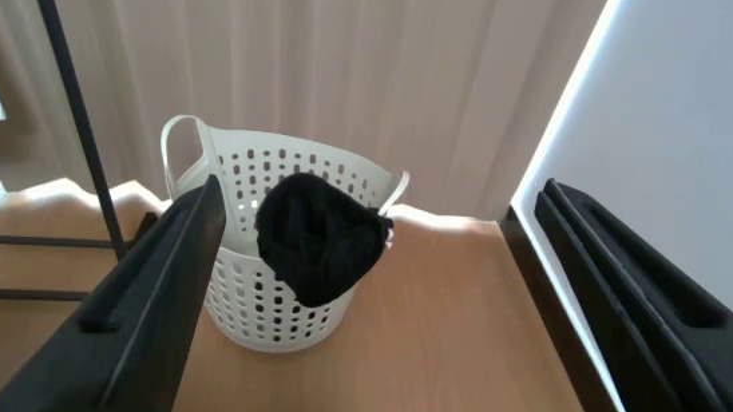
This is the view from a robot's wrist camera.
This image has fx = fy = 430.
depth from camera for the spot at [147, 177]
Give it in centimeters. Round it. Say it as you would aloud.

One hundred thirteen centimetres

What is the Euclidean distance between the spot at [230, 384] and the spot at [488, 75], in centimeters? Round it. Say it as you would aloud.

Eighty-eight centimetres

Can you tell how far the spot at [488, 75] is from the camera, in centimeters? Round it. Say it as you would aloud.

One hundred four centimetres

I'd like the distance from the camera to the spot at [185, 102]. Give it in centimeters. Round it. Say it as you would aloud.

One hundred five centimetres

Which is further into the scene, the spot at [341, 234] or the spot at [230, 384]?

The spot at [230, 384]

